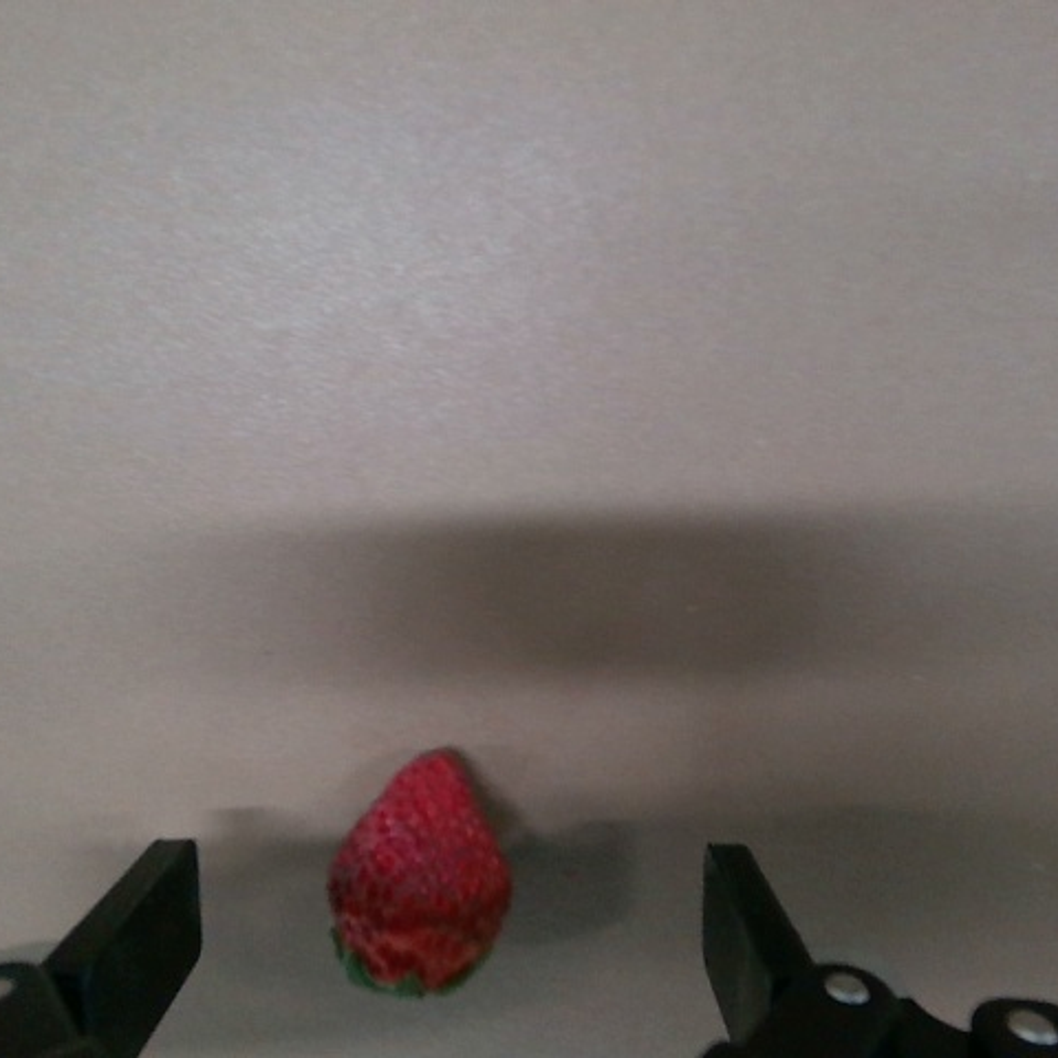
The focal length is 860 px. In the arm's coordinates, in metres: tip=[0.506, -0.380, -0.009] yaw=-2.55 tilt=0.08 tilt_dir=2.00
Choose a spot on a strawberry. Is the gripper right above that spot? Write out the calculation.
Strawberry: at (419, 876)
Going straight down, the gripper lands at: (453, 861)
Error right in the picture ≈ -0.003 m
Error up in the picture ≈ 0.009 m
Picture right, in the arm's axes = (cos(yaw), sin(yaw)) = (cos(-2.55), sin(-2.55)) = (-0.830, -0.558)
Picture up, in the arm's axes = (-sin(yaw), cos(yaw)) = (0.558, -0.830)
Move = error right × picture right + error up × picture up = -0.003 × (-0.830, -0.558) + 0.009 × (0.558, -0.830) = (0.008, -0.006) m
Target = tip + move = (0.506, -0.380) + (0.008, -0.006) = (0.514, -0.386) m
Length of the move = √(0.008² + (-0.006)²) = 0.010 m
Lined up (within 0.02 m)? 0.010 < 0.02, so yes
